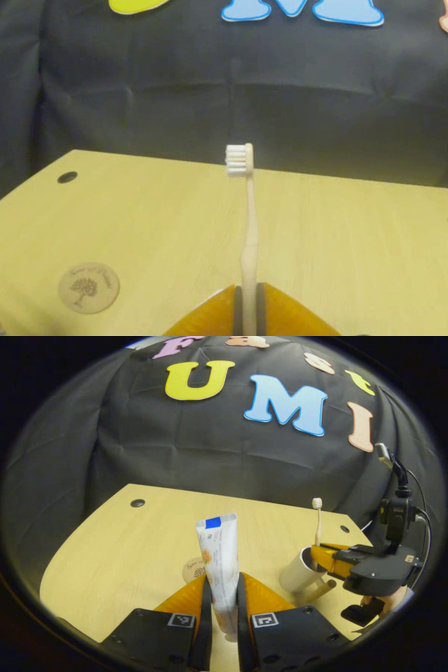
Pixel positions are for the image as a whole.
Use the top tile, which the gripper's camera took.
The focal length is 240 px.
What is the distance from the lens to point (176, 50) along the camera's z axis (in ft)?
1.756

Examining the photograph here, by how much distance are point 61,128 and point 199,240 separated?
804 millimetres

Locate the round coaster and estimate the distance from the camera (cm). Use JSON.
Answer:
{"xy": [89, 287], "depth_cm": 23.0}

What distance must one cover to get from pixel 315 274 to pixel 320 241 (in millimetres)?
66

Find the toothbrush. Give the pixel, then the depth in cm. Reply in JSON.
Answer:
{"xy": [250, 263], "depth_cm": 13.5}

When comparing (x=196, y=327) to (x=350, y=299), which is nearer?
(x=196, y=327)

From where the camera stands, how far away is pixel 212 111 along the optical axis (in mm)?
566

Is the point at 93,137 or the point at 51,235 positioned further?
the point at 93,137

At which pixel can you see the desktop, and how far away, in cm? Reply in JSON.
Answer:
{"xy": [364, 259], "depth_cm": 26.0}

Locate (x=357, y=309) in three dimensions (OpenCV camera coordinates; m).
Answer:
(0.145, 0.181, 0.192)

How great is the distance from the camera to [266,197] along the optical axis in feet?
1.357

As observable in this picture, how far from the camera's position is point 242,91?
0.521m

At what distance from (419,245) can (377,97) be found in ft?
1.107

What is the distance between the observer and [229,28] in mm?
470

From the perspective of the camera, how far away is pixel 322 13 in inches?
14.87

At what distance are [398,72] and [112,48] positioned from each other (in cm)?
75.7

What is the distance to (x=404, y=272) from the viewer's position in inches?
8.68

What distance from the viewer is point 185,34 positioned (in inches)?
20.11

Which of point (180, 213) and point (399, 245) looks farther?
point (180, 213)

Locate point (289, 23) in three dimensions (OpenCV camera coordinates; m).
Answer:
(0.132, -0.358, 0.418)
